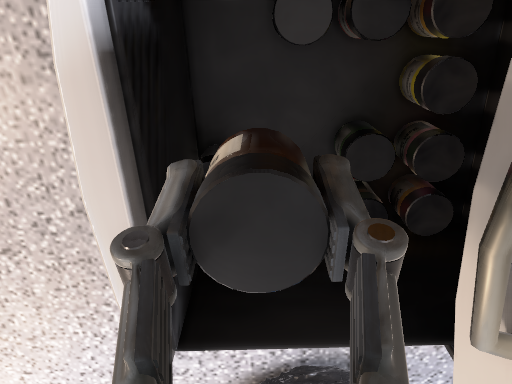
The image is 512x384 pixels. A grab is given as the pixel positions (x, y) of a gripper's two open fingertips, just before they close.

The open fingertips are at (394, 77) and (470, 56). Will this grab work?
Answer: Yes

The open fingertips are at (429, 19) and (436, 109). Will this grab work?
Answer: No

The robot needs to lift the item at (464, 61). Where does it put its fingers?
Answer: [[386, 96], [481, 74]]

